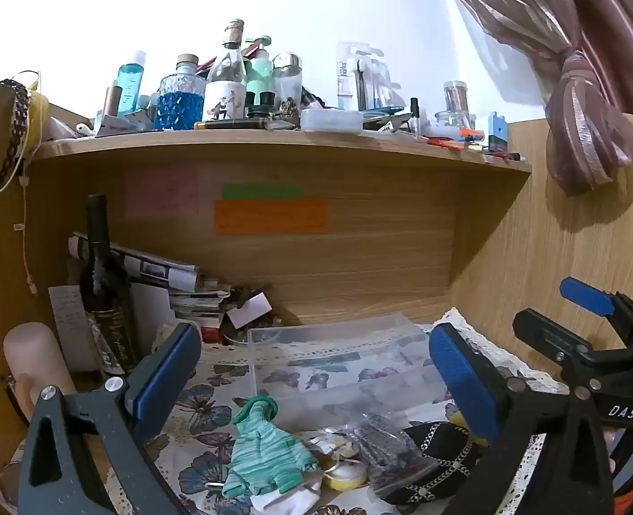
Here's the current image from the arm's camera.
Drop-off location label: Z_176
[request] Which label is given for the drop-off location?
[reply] Z_176
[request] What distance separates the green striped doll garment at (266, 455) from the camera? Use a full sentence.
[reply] The green striped doll garment at (266, 455) lies at roughly 7.4 in from the camera.
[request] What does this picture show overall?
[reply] Black and blue gripper jaws reach toward a wooden corner unit with a crowded upper shelf and assorted items on a patterned cloth below.
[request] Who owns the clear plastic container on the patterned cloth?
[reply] The photo can't tell.
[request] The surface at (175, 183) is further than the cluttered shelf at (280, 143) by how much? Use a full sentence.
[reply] Compared with the cluttered shelf at (280, 143), the surface at (175, 183) is farther from the lens by 6.6 in.
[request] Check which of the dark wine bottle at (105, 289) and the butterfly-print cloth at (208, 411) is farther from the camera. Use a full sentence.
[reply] From the camera's viewpoint, the farther of the dark wine bottle at (105, 289) and the butterfly-print cloth at (208, 411) is the butterfly-print cloth.
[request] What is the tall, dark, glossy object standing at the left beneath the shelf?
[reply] It is a dark wine bottle.
